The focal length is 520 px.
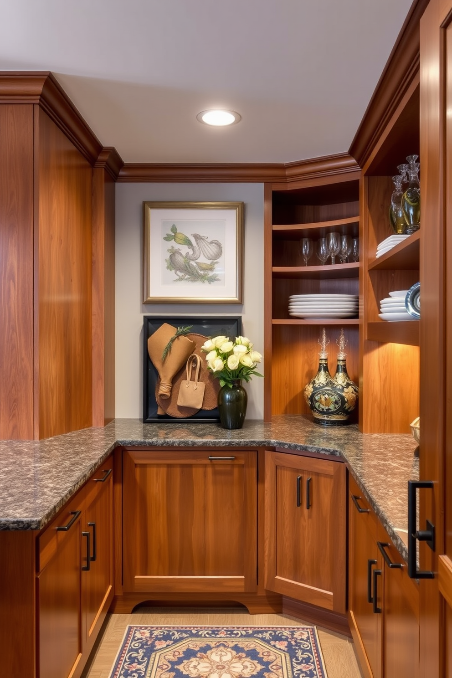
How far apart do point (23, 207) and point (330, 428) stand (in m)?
1.87

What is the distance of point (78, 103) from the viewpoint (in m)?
2.22

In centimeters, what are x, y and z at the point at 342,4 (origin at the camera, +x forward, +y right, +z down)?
(155, 35, -100)

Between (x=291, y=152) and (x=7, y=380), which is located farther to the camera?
(x=291, y=152)

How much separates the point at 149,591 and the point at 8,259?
172 centimetres

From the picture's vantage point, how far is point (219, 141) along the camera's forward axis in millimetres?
2613

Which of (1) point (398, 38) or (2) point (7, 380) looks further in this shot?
(2) point (7, 380)

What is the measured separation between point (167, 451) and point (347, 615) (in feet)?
3.66

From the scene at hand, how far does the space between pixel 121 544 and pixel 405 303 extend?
1754mm

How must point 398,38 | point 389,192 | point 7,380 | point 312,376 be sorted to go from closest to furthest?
point 398,38
point 7,380
point 389,192
point 312,376

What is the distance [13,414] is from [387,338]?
158cm

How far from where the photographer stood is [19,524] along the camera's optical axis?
1.39m

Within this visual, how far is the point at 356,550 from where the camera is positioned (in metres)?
2.18

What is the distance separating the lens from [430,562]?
3.64 ft

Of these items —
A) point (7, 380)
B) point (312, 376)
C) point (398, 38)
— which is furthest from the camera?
point (312, 376)

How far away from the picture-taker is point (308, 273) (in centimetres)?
297

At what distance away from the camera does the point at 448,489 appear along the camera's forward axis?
1018 millimetres

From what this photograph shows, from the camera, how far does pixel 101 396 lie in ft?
9.26

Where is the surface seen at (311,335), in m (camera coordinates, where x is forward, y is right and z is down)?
(3.19, 0.53, -0.02)

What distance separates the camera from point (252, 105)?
2217 millimetres

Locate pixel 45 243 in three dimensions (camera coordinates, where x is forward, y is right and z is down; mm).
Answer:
(2223, -772, -411)

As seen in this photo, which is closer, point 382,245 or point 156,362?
point 382,245

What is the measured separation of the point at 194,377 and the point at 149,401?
11.8 inches
